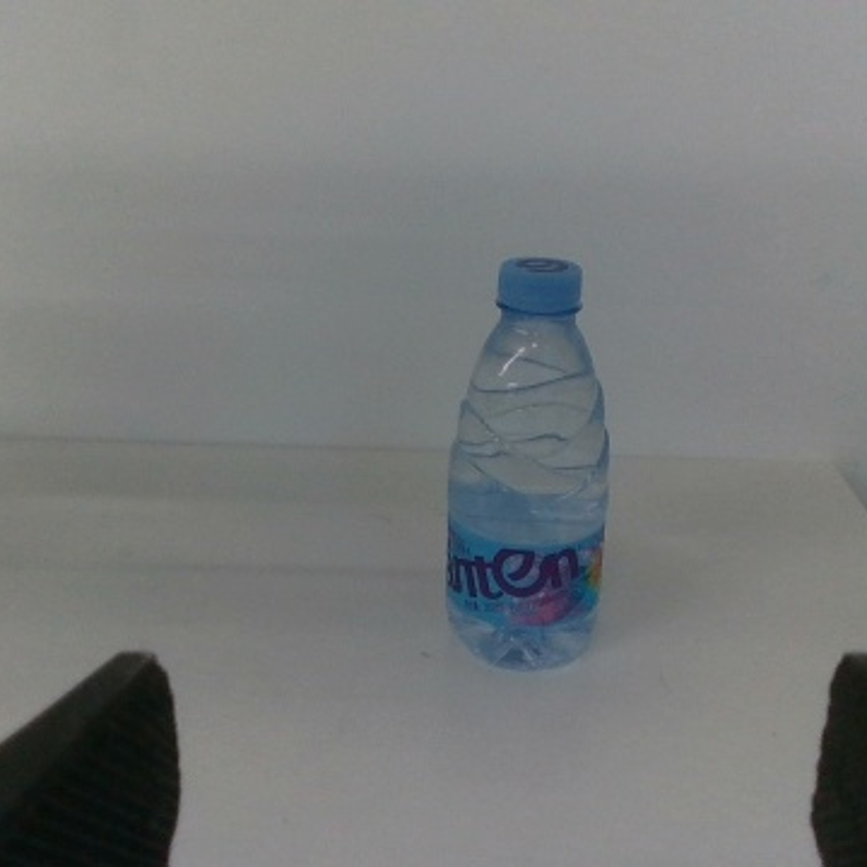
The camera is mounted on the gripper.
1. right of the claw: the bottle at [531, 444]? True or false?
True.
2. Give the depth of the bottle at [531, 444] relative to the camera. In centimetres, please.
Around 42.8 cm.
